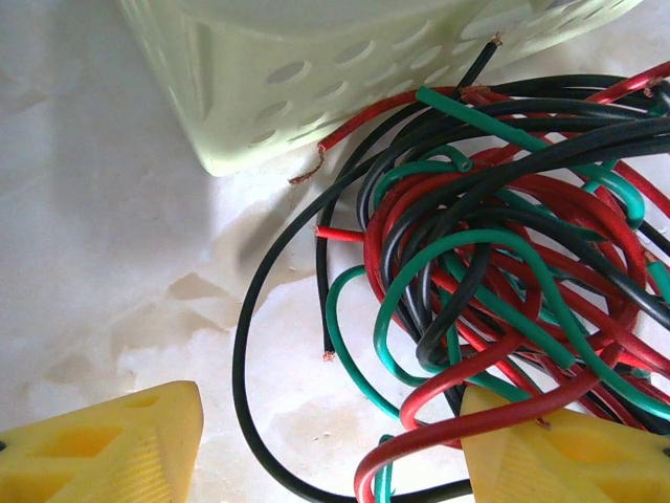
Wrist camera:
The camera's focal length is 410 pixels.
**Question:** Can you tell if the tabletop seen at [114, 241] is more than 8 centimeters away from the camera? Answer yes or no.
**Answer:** Yes

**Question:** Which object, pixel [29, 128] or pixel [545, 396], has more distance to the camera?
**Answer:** Pixel [29, 128]

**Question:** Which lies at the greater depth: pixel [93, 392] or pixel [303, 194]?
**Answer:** Pixel [303, 194]

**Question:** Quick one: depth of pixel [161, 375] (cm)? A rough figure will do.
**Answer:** 11 centimeters

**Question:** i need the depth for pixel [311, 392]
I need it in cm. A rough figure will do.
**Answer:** 12 centimeters

